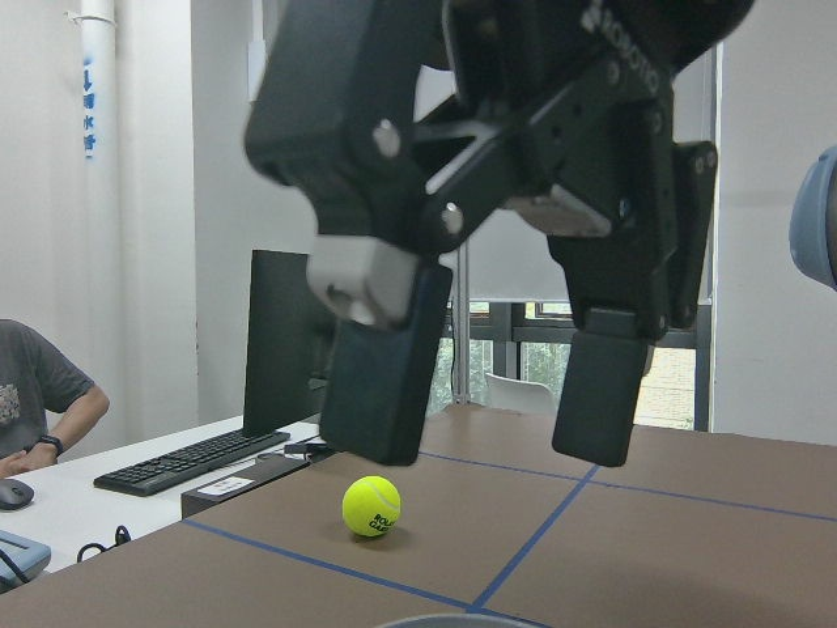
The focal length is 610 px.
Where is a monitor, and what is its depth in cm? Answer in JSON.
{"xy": [292, 327], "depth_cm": 111.8}
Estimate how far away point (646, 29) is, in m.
0.152
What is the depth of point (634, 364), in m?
0.183
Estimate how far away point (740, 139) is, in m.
2.190
